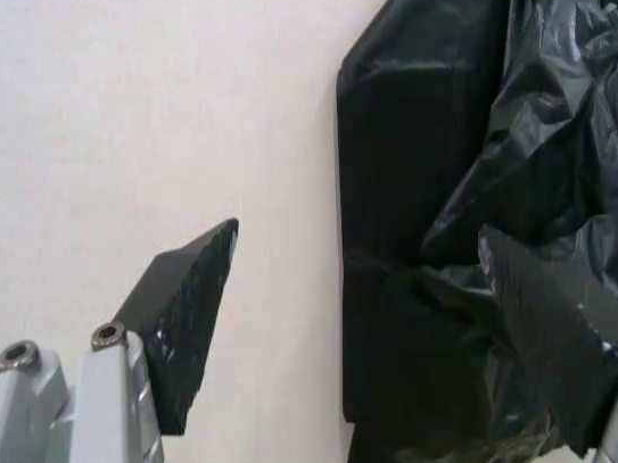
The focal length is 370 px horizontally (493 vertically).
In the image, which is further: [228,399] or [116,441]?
[228,399]

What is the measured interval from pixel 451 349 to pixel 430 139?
0.123 metres

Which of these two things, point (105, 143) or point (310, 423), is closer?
point (105, 143)

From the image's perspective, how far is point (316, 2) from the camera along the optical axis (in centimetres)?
26.7

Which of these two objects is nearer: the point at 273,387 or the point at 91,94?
the point at 91,94

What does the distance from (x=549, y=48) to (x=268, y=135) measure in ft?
0.647

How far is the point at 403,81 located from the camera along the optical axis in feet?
0.877

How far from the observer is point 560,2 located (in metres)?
0.238

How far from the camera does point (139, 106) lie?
0.266 meters

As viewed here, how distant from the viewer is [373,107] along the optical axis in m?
0.275

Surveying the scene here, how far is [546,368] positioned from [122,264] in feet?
0.942

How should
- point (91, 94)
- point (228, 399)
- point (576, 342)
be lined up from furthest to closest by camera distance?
point (228, 399), point (91, 94), point (576, 342)

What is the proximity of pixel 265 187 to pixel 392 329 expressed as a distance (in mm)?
134

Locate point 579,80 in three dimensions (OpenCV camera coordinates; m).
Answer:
(0.177, -0.074, 0.235)

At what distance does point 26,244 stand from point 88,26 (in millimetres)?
127

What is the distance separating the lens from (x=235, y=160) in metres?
0.288

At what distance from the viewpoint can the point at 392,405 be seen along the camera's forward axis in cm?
31.9

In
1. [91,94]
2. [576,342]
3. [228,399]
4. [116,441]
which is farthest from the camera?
[228,399]

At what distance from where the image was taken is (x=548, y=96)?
0.237 meters

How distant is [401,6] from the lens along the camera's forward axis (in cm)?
26.4

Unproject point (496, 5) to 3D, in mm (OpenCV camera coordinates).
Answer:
(131, -118, 253)

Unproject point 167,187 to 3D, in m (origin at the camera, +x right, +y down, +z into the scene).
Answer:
(-0.106, -0.025, 0.284)

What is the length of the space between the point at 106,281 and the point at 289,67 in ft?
0.618
